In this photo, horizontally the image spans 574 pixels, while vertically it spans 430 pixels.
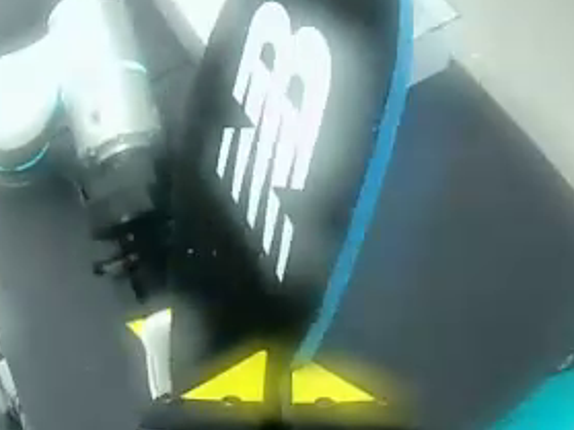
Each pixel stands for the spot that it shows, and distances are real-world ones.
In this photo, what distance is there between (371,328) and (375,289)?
0.041 m

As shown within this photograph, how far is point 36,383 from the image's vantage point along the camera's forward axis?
16.51 inches

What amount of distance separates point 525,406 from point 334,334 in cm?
21.6

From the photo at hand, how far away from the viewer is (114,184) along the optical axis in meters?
0.372

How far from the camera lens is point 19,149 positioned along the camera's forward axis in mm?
385

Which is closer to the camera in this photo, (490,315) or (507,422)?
(507,422)

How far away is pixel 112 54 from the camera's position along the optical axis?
15.36 inches

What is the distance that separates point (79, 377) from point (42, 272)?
139 millimetres

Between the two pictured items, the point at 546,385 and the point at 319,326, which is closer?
the point at 319,326

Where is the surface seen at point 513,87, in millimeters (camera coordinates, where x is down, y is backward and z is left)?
(-494, -1494, -893)

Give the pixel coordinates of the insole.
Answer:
(280, 149)

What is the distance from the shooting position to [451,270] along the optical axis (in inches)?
17.36

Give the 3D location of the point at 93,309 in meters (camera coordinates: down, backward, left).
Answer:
(0.108, -0.449, 0.218)

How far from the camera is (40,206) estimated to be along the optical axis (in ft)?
1.652

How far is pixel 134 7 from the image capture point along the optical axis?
631 millimetres

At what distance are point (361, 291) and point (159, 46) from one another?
17.56 inches

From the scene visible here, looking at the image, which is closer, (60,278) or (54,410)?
(54,410)

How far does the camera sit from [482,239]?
1.477ft
